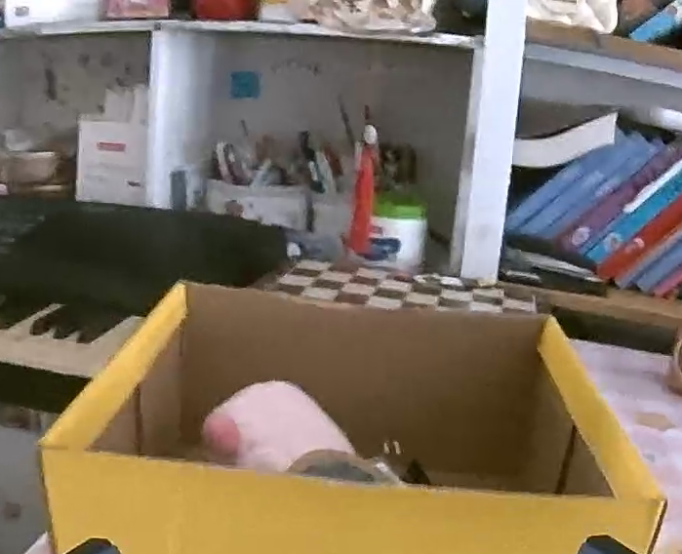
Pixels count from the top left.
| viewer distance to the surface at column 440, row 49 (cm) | 100 |
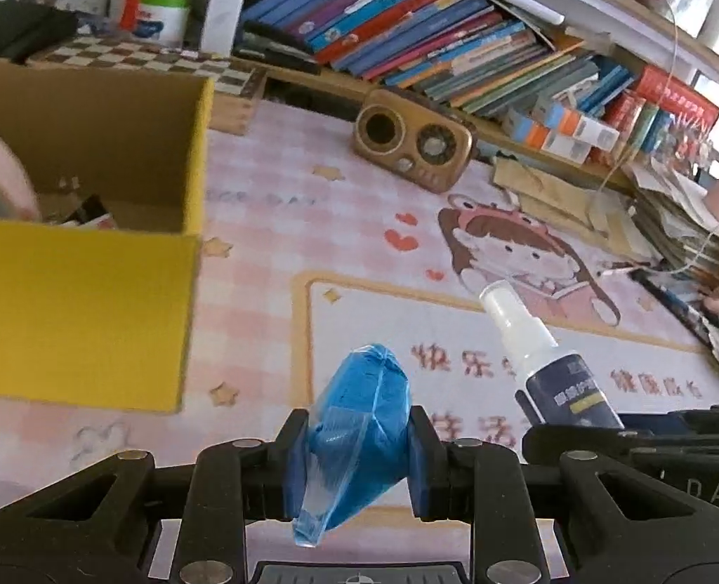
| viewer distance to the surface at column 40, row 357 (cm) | 22 |
